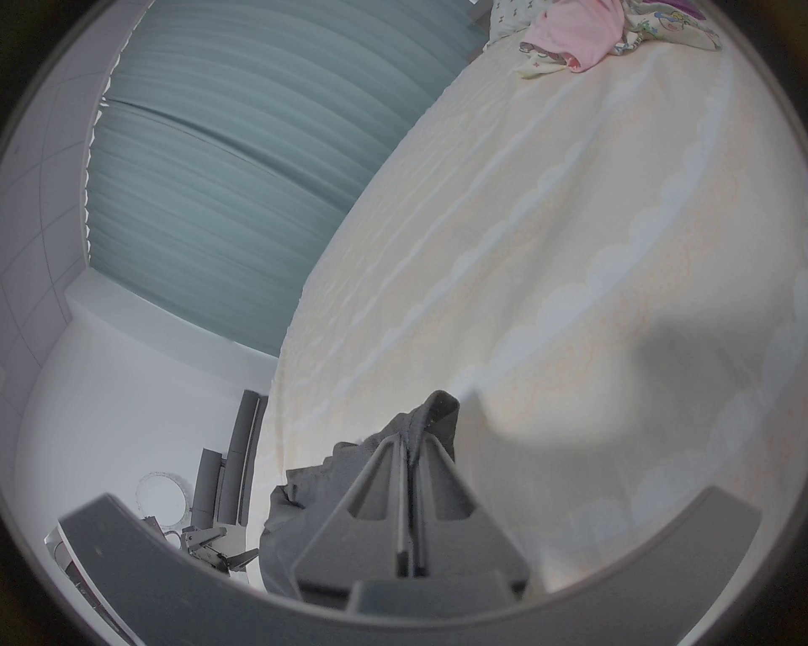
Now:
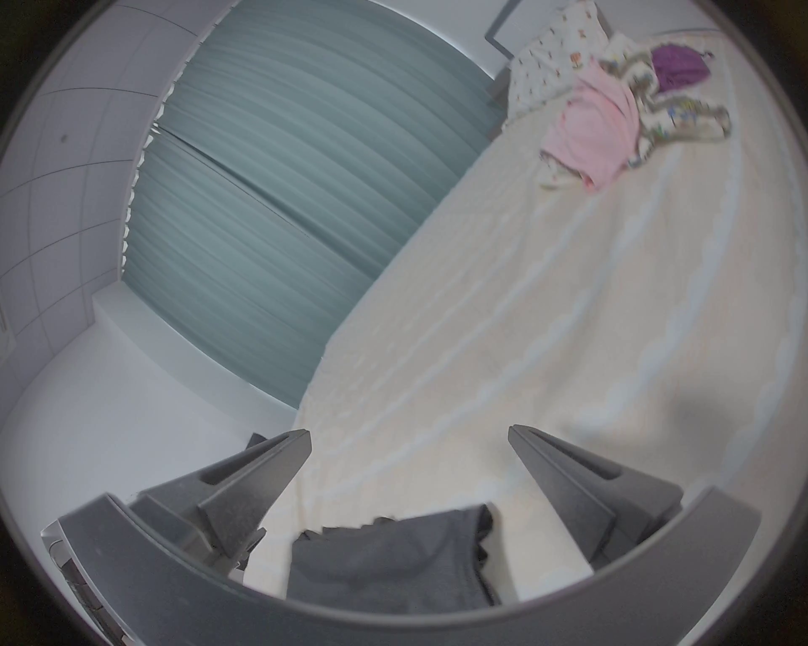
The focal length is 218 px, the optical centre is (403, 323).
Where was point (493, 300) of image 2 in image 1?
[469, 177]
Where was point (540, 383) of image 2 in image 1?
[534, 235]
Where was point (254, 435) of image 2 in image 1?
[246, 392]
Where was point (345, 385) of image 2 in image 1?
[318, 314]
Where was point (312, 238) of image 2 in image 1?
[278, 177]
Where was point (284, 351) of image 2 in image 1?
[263, 302]
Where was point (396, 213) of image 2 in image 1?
[369, 141]
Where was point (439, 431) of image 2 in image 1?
[409, 324]
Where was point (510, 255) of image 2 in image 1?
[488, 136]
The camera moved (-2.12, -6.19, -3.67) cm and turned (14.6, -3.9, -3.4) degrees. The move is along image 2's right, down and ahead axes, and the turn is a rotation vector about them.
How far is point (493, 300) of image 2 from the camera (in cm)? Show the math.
Same point in image 1: (469, 177)
Lens distortion: too large to triangulate
Estimated depth ≈ 25.1 cm
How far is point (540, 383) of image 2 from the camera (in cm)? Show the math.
Same point in image 1: (534, 235)
Lens distortion: too large to triangulate
Estimated depth ≈ 14.6 cm
